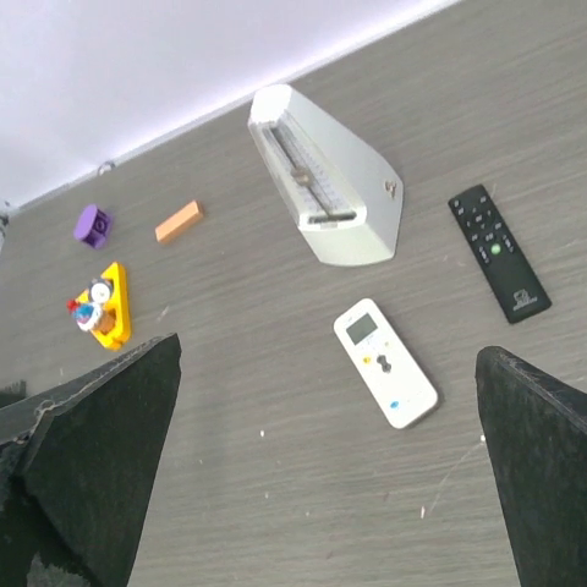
Input: State whether the remote control located at column 510, row 275 appears left or right of the gripper.
Output: Right
Input: camera to the remote control located at column 510, row 275 distance pls
I need it in cm. A rough figure will do. Say it as you would aloud.
Output: Forty-eight centimetres
